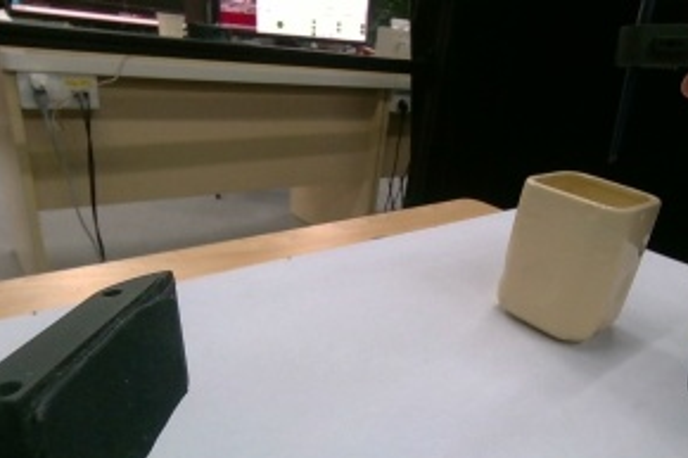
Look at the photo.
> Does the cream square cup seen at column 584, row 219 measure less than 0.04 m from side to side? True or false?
False
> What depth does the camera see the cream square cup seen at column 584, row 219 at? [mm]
Approximately 353 mm
